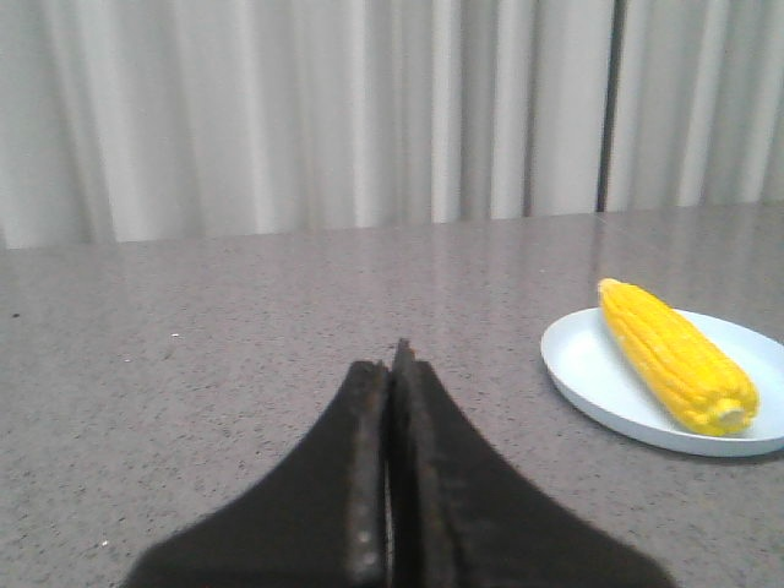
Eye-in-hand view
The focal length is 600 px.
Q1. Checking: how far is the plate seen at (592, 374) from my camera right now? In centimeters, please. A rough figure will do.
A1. 45

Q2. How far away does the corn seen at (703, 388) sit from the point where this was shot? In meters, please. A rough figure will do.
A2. 0.37

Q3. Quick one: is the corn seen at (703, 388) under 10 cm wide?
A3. yes

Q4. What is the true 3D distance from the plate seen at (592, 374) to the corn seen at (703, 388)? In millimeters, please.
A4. 92

